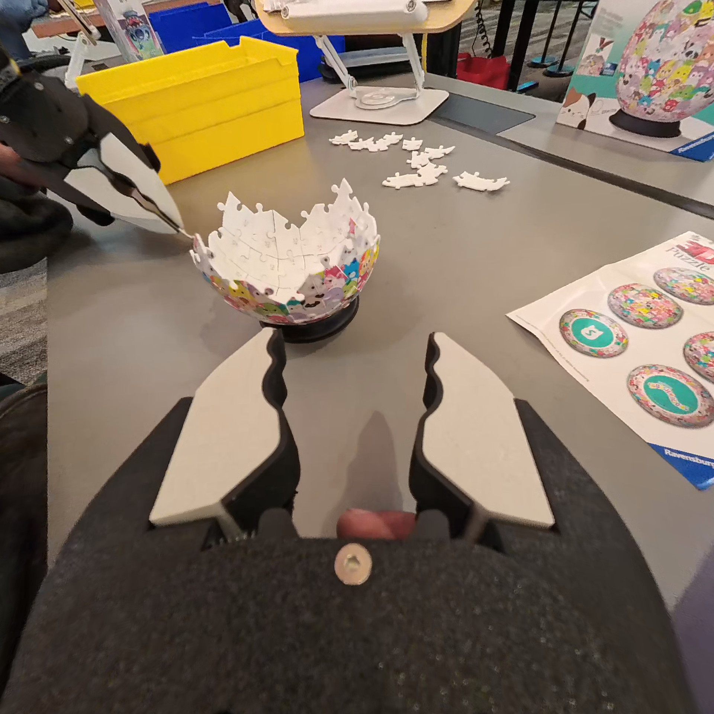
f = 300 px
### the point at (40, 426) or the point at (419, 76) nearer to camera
The point at (40, 426).

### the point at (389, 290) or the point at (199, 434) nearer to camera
The point at (199, 434).

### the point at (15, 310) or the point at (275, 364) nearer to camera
The point at (275, 364).

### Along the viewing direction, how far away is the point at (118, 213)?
About 29.1 centimetres.

